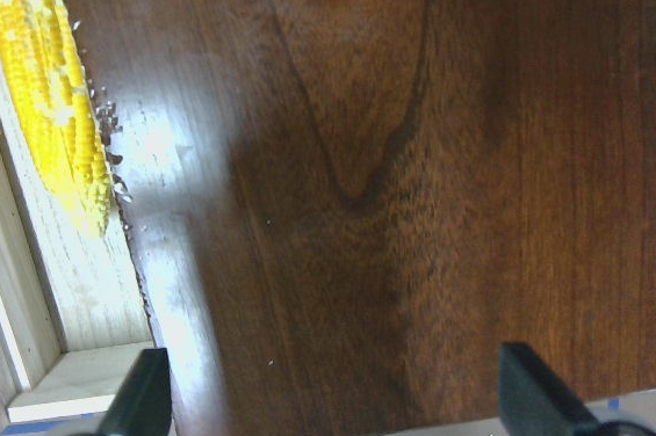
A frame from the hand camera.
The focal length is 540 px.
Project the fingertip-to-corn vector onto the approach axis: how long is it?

10.0 centimetres

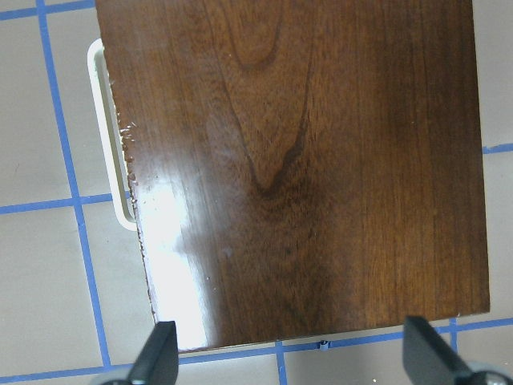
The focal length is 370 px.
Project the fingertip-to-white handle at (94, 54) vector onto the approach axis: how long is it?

16.9 centimetres

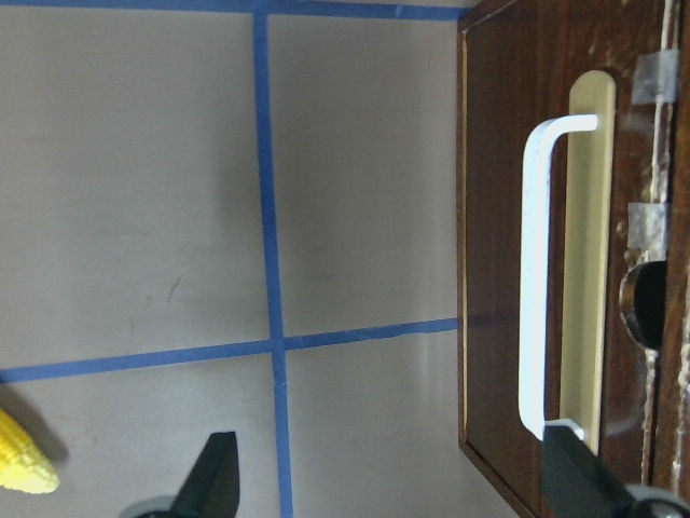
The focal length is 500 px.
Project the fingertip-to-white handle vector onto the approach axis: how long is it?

8.5 centimetres

